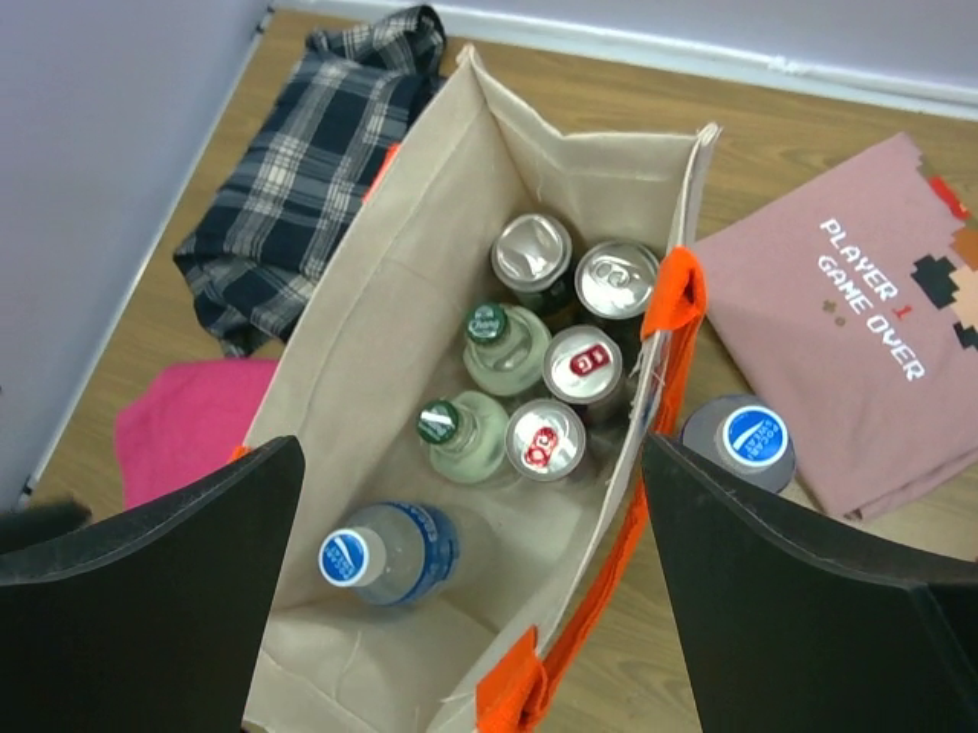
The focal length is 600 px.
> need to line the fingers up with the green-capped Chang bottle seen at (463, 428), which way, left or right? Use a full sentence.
To reach the green-capped Chang bottle seen at (463, 428), the hand has to go left.
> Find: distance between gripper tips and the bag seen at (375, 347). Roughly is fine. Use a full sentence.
The bag seen at (375, 347) sits 21 centimetres from the gripper's fingertips.
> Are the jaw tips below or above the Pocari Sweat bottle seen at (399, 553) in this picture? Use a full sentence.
The jaw tips appear above the Pocari Sweat bottle seen at (399, 553) in the picture.
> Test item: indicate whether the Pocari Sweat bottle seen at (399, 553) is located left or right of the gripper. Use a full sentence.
The side of the gripper that the Pocari Sweat bottle seen at (399, 553) is on is the left.
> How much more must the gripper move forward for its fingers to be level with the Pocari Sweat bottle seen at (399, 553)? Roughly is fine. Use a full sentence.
The remaining forward travel before the fingers are even with the Pocari Sweat bottle seen at (399, 553) is 6 centimetres.
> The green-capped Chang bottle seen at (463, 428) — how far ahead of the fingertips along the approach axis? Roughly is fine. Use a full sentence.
The forward offset of the green-capped Chang bottle seen at (463, 428) from the gripper's fingertips along the approach axis is 13 centimetres.
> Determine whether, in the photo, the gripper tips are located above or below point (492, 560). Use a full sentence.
The gripper tips appear above point (492, 560) in the photo.
